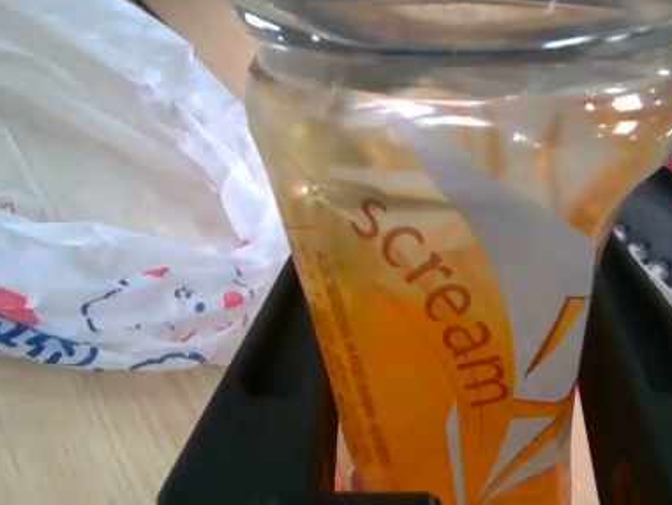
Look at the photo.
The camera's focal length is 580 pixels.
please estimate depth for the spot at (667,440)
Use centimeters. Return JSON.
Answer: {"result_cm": 6.8}
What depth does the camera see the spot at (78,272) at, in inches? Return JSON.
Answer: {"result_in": 9.3}
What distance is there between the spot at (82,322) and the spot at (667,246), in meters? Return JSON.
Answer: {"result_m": 1.873}
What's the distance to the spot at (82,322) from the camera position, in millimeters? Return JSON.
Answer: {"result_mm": 239}
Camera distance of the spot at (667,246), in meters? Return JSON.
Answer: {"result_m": 1.705}
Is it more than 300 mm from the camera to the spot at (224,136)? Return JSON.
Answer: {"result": true}
